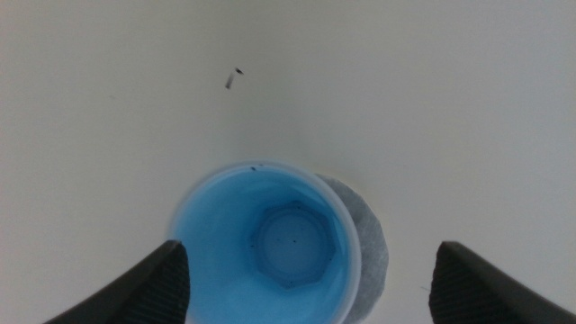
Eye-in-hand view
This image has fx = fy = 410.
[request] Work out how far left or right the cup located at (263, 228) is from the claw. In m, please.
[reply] left 0.019 metres
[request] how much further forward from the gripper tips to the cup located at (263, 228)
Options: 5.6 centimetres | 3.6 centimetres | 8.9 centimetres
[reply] 8.9 centimetres
